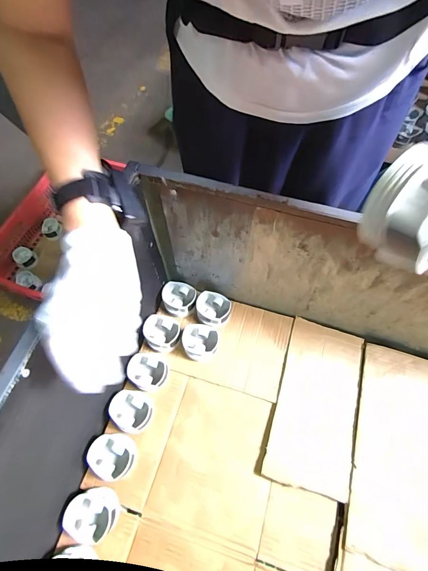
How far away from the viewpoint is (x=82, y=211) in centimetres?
31.8

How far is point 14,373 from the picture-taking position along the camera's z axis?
1.074 ft

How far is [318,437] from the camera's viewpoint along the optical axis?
60.1 centimetres

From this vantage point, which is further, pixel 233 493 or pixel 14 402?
pixel 233 493

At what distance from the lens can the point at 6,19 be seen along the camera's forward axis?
246mm

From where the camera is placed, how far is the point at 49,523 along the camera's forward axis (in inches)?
19.27

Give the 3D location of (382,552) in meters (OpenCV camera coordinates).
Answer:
(0.281, 0.445, 0.515)

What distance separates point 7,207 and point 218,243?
59.46 inches

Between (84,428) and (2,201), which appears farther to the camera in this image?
(2,201)

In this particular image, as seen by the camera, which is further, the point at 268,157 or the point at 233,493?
the point at 233,493

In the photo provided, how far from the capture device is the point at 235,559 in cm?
51.8

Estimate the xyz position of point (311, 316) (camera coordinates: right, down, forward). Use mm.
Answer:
(219, 69, 696)

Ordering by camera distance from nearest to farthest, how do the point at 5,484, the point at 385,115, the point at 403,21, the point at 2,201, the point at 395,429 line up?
the point at 403,21 → the point at 5,484 → the point at 385,115 → the point at 395,429 → the point at 2,201

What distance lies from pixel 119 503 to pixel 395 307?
0.61 meters

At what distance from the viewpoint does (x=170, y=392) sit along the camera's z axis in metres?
0.64

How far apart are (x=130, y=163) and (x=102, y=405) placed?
42.8cm

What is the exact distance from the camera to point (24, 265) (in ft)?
3.70

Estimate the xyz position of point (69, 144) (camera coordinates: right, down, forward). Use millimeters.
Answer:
(-148, -144, 315)

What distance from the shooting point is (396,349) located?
69.1 cm

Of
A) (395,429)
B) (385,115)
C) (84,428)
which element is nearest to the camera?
(385,115)

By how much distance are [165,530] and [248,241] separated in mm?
516

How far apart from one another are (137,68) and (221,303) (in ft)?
5.06

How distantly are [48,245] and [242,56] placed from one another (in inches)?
42.66
